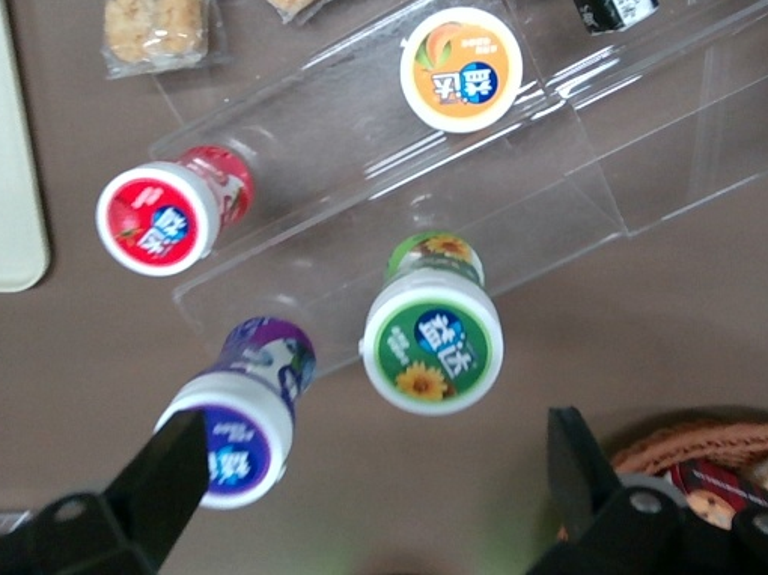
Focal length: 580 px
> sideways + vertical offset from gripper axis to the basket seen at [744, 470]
26.5cm to the right and 18.6cm down
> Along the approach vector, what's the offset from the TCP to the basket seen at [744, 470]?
Approximately 27.8cm
